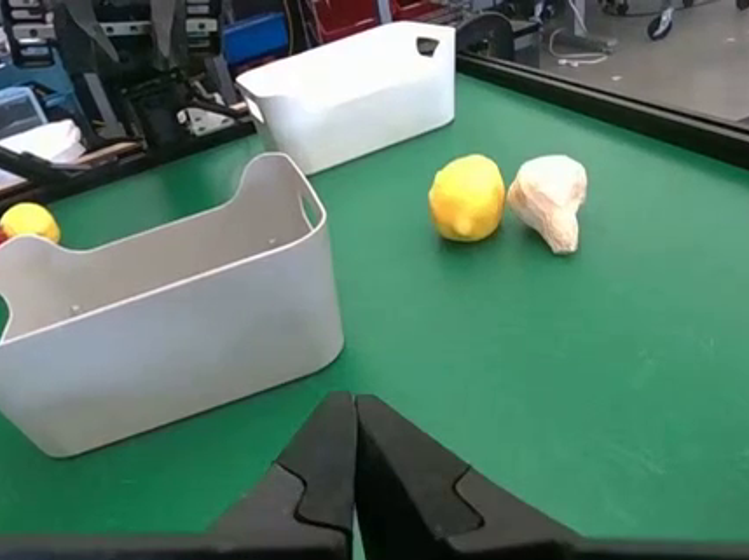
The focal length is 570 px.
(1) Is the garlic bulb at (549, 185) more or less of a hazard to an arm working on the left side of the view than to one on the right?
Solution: less
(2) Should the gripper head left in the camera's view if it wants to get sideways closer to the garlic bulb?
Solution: no
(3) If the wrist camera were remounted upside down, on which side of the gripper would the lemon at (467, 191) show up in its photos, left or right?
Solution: left
